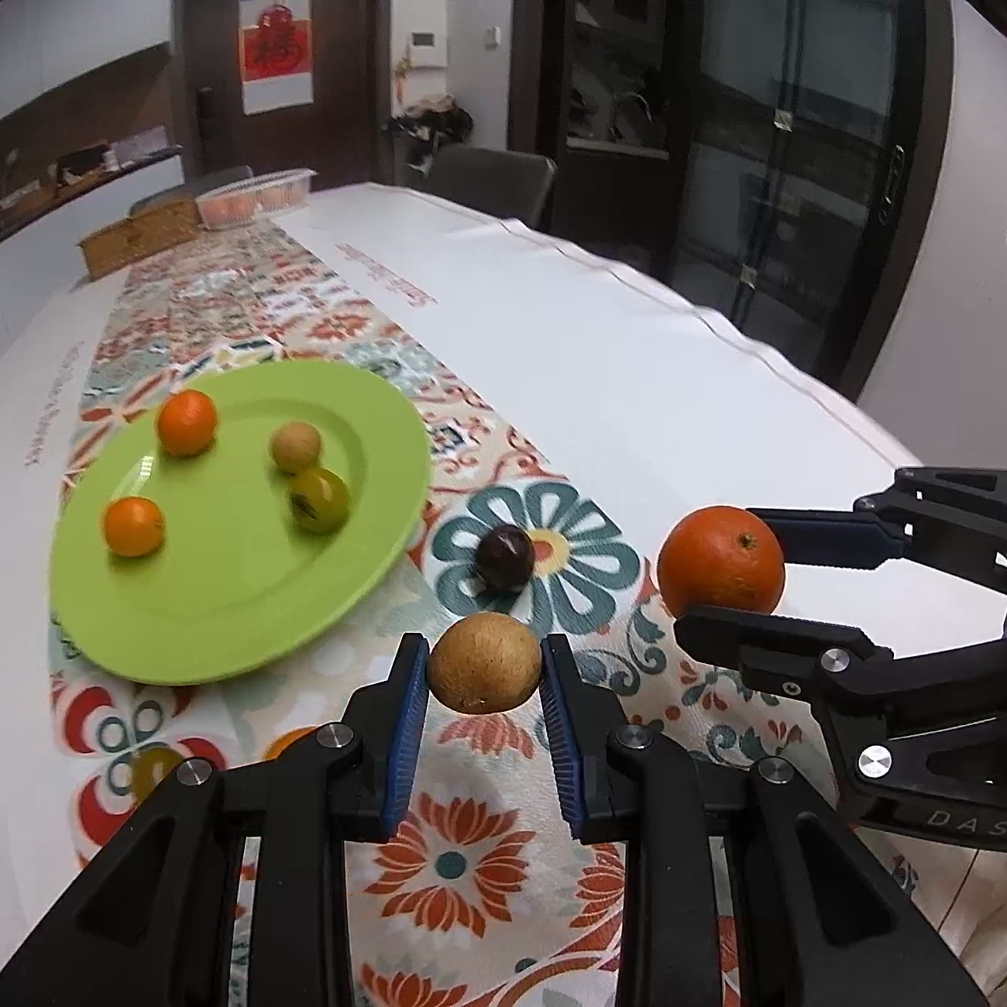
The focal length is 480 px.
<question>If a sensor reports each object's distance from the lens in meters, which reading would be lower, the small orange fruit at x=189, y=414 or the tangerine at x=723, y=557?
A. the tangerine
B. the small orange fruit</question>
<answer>A</answer>
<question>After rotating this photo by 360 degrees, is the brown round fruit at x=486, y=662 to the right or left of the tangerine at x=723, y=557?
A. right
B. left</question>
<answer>B</answer>
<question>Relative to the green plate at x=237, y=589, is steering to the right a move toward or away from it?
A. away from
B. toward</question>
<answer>A</answer>
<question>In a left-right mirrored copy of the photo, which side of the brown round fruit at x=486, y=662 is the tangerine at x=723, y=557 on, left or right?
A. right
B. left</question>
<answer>B</answer>
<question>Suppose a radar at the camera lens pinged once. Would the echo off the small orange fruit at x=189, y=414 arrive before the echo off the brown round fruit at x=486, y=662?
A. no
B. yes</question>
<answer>A</answer>
